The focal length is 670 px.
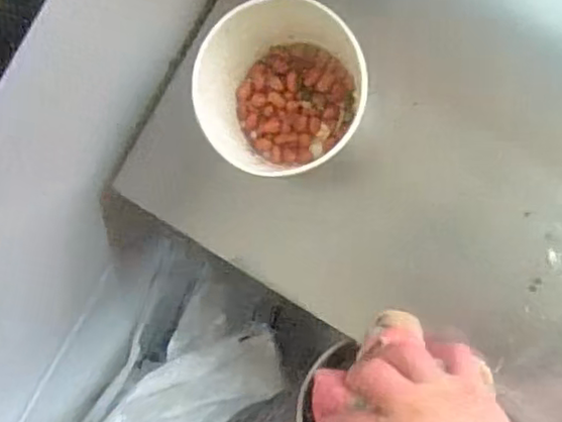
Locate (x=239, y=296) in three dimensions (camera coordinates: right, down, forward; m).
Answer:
(-0.051, 0.106, 0.837)

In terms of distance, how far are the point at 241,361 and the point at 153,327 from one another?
13.2 cm

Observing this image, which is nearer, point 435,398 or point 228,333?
point 435,398

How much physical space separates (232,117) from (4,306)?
241mm

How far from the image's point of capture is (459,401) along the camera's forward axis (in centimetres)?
43.0

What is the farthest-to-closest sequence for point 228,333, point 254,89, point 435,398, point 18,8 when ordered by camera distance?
point 228,333 > point 254,89 > point 435,398 > point 18,8

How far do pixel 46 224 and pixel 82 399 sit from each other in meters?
0.382

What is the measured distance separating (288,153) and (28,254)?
0.744ft

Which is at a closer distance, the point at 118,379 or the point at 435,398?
the point at 435,398

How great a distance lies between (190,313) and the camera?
83.2cm

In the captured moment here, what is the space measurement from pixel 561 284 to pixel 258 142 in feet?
0.851

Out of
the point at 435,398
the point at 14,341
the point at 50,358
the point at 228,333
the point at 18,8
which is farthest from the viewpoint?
the point at 228,333

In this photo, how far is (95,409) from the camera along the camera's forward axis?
0.866 meters

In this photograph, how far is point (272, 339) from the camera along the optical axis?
834 mm

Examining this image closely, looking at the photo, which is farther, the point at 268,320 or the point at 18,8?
the point at 268,320

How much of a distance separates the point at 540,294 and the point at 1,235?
410 millimetres

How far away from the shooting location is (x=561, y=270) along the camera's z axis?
0.493 m

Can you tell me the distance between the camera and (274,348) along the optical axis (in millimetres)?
833

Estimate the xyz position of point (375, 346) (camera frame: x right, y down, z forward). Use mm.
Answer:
(69, 99, 480)

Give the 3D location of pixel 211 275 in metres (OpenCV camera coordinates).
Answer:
(-0.085, 0.079, 0.835)

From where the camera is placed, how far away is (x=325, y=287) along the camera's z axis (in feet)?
1.843

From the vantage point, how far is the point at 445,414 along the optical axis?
41.9 centimetres

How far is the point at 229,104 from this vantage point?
20.38 inches
